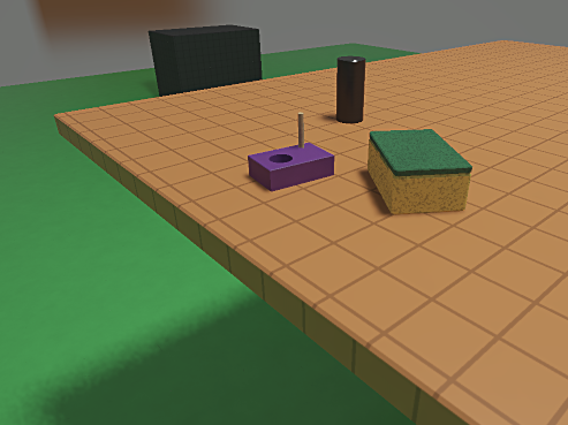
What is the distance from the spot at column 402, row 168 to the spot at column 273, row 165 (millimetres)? about 121 mm
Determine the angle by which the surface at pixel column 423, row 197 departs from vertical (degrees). about 0°
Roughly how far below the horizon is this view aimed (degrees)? about 28°
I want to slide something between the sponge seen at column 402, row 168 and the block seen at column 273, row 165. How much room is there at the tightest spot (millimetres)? about 34 mm
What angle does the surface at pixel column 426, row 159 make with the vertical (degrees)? about 90°
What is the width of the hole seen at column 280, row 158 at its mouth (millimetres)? about 22 mm
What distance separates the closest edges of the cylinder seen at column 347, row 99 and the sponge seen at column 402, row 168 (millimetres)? about 156 mm
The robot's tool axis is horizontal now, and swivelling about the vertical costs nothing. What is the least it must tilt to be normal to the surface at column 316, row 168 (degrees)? about 0°
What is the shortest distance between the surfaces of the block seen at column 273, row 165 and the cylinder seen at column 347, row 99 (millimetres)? about 140 mm
